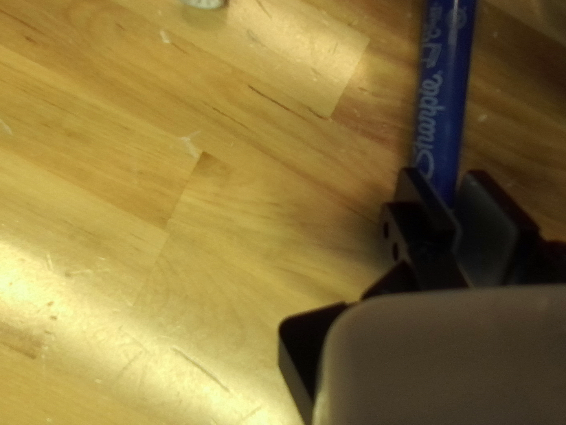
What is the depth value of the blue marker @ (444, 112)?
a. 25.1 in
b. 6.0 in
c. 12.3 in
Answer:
b
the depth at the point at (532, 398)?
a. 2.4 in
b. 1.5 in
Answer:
a
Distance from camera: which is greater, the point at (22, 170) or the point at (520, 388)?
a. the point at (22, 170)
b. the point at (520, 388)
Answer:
a
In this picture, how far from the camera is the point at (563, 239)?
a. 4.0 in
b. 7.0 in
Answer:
b
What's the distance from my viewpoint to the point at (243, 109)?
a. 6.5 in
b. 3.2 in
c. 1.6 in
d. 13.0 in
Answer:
a
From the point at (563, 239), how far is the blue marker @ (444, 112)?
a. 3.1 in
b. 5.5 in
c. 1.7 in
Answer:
a
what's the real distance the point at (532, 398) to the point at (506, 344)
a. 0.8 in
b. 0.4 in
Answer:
b
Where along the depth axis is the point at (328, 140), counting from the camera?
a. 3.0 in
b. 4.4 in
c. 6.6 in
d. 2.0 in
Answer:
c
